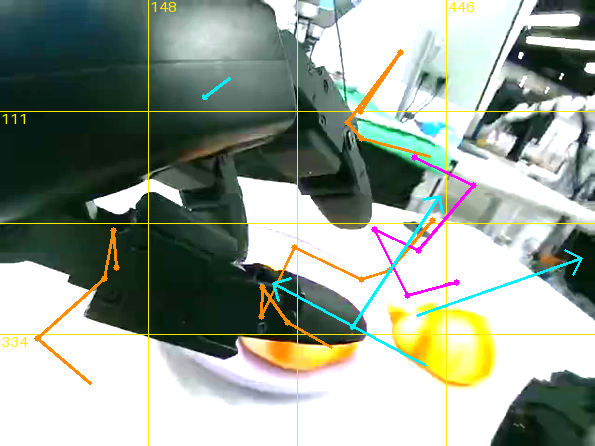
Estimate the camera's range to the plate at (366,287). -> approx. 34.8 cm
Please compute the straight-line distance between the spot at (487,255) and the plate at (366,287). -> approx. 38.4 cm
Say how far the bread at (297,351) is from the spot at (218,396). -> approx. 5.7 cm
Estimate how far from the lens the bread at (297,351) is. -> approx. 24.3 cm
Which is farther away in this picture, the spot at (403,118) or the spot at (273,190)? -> the spot at (403,118)
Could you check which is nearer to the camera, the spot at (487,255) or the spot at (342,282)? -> the spot at (342,282)
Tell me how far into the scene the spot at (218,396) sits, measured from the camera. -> approx. 22.0 cm
